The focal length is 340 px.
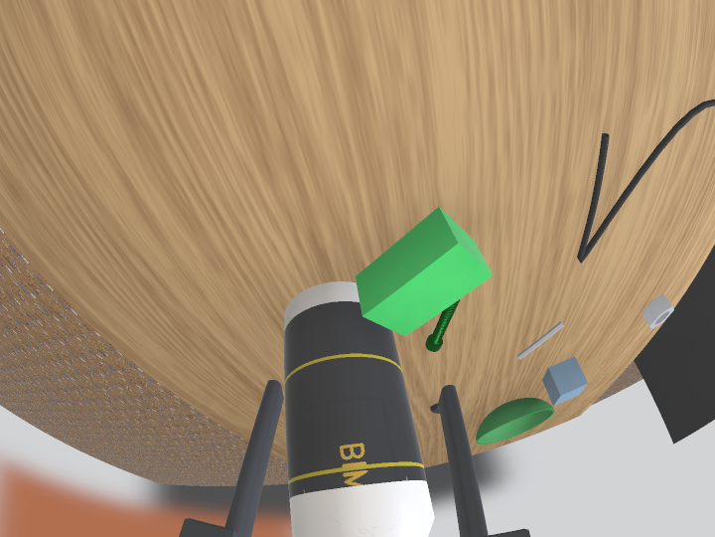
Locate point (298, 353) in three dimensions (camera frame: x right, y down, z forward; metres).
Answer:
(-0.030, 0.044, 0.168)

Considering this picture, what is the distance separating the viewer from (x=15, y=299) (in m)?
1.058

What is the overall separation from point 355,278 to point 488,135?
106 millimetres

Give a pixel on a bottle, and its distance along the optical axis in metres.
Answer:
[349, 423], 0.134 metres

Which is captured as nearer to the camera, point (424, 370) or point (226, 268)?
point (226, 268)

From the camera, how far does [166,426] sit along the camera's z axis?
217.7 cm

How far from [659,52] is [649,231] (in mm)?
153

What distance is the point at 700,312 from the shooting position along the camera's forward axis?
43.6 cm

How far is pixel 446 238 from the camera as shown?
15.1 centimetres

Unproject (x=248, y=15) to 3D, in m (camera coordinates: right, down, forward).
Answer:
(-0.039, -0.090, 0.092)

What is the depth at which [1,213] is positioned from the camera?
0.117 metres

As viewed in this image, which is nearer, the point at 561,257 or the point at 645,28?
the point at 645,28

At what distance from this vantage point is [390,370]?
16.3cm

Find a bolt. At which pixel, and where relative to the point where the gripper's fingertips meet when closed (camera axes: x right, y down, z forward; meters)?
(436, 337), offset (0.055, -0.004, 0.099)

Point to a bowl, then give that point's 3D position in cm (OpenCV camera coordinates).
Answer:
(510, 414), at (19.5, 18.5, 37.0)

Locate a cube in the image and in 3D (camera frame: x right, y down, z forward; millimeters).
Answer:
[564,381], at (243, 132, 329)

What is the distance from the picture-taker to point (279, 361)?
0.813 feet

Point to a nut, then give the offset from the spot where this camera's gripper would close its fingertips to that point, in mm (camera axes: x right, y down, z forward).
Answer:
(657,310), offset (349, -5, 144)

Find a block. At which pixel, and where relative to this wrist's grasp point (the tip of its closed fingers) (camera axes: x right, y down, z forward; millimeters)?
(421,274), offset (28, -51, 20)

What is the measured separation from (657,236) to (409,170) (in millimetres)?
244

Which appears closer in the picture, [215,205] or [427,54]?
[427,54]

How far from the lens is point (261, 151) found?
132 mm

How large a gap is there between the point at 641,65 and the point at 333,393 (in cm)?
23.2
